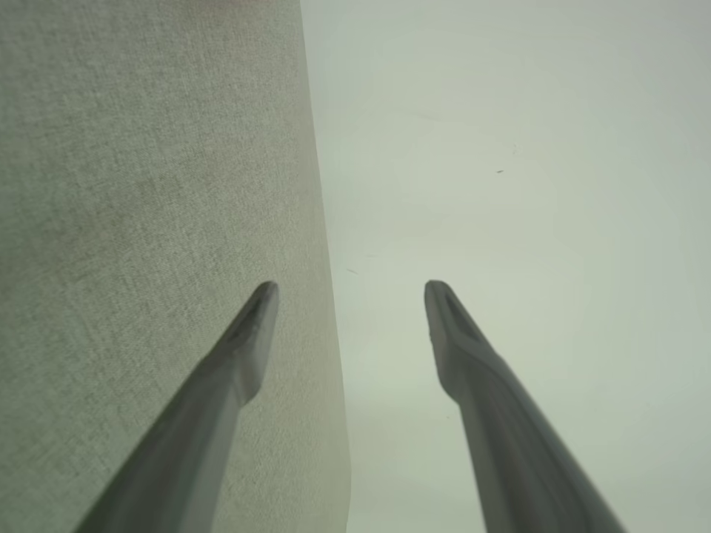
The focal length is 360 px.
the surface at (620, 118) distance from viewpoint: 50.9 cm
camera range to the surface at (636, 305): 56.2 cm
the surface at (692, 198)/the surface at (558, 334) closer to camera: The surface at (692, 198)
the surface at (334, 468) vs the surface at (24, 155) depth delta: 37.5 cm
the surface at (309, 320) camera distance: 37.3 cm
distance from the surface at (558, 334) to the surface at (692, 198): 27.5 cm
